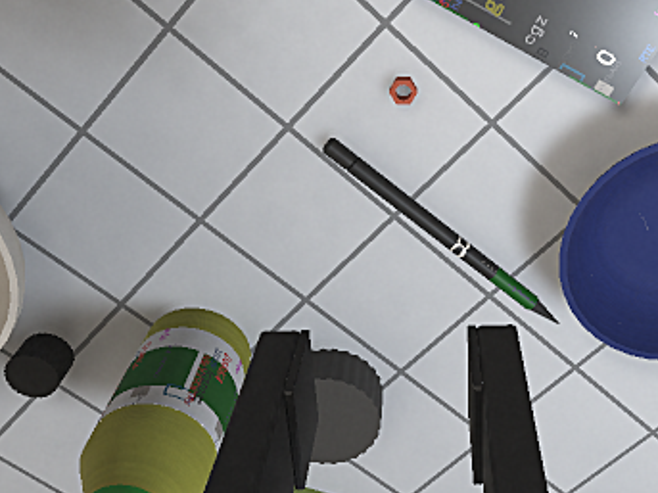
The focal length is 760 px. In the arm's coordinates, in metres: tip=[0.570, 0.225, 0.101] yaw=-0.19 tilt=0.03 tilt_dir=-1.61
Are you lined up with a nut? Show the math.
Nut: pixel (403, 98)
Going straight down, the gripper lands at: (407, 103)
Offset right in the picture: about -0.002 m
Offset up in the picture: about 0.003 m
Picture right, in the arm's axes = (cos(yaw), sin(yaw)) = (cos(-0.19), sin(-0.19)) = (0.982, -0.189)
Picture up, in the arm's axes = (-sin(yaw), cos(yaw)) = (0.189, 0.982)
Move = offset right * picture right + offset up * picture up = -0.002 * (0.982, -0.189) + 0.003 * (0.189, 0.982) = (-0.001, 0.003) m
New position = tip + move = (0.570, 0.225) + (-0.001, 0.003) = (0.569, 0.228) m
Distance to move = sqrt((-0.001)^2 + 0.003^2) = 0.003 m
Lined up (within 0.02 m)? 0.003 < 0.02, so yes
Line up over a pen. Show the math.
Pen: pixel (434, 227)
Going straight down, the gripper lands at: (407, 103)
Offset right in the picture: about 0.010 m
Offset up in the picture: about -0.052 m
Picture right, in the arm's axes = (cos(yaw), sin(yaw)) = (cos(-0.19), sin(-0.19)) = (0.982, -0.189)
Picture up, in the arm's axes = (-sin(yaw), cos(yaw)) = (0.189, 0.982)
Move = offset right * picture right + offset up * picture up = 0.010 * (0.982, -0.189) + (-0.052) * (0.189, 0.982) = (0.000, -0.053) m
New position = tip + move = (0.570, 0.225) + (0.000, -0.053) = (0.570, 0.172) m
Distance to move = sqrt(0.000^2 + (-0.053)^2) = 0.053 m
Lined up to begin with (within 0.02 m)? 0.053 >= 0.02, so no
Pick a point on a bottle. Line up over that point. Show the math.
Bottle: pixel (160, 432)
Going straight down, the gripper lands at: (407, 103)
Offset right in the picture: about -0.092 m
Offset up in the picture: about -0.096 m
Picture right, in the arm's axes = (cos(yaw), sin(yaw)) = (cos(-0.19), sin(-0.19)) = (0.982, -0.189)
Picture up, in the arm's axes = (-sin(yaw), cos(yaw)) = (0.189, 0.982)
Move = offset right * picture right + offset up * picture up = -0.092 * (0.982, -0.189) + (-0.096) * (0.189, 0.982) = (-0.108, -0.077) m
New position = tip + move = (0.570, 0.225) + (-0.108, -0.077) = (0.462, 0.148) m
Distance to move = sqrt((-0.108)^2 + (-0.077)^2) = 0.133 m
Lined up to begin with (within 0.02 m)? 0.133 >= 0.02, so no
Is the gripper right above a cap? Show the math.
Cap: pixel (344, 405)
Going straight down, the gripper lands at: (407, 103)
Offset right in the picture: about -0.033 m
Offset up in the picture: about -0.134 m
Picture right, in the arm's axes = (cos(yaw), sin(yaw)) = (cos(-0.19), sin(-0.19)) = (0.982, -0.189)
Picture up, in the arm's axes = (-sin(yaw), cos(yaw)) = (0.189, 0.982)
Move = offset right * picture right + offset up * picture up = -0.033 * (0.982, -0.189) + (-0.134) * (0.189, 0.982) = (-0.058, -0.125) m
New position = tip + move = (0.570, 0.225) + (-0.058, -0.125) = (0.512, 0.100) m
Distance to move = sqrt((-0.058)^2 + (-0.125)^2) = 0.138 m
Lined up (within 0.02 m)? 0.138 >= 0.02, so no
